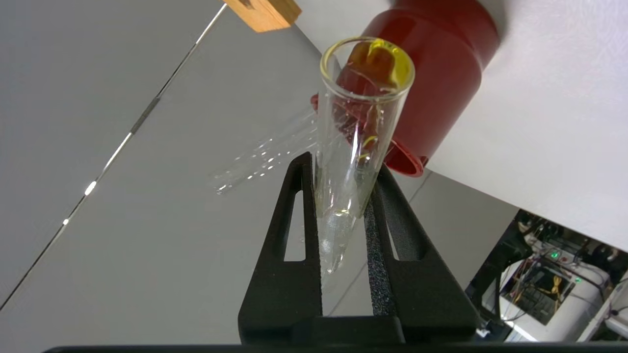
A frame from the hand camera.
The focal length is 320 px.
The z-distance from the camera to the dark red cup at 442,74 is 167 mm.
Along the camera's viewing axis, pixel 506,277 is 2171 mm out.
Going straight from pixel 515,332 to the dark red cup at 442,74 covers 2612 mm.
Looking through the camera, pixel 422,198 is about 581 mm away.
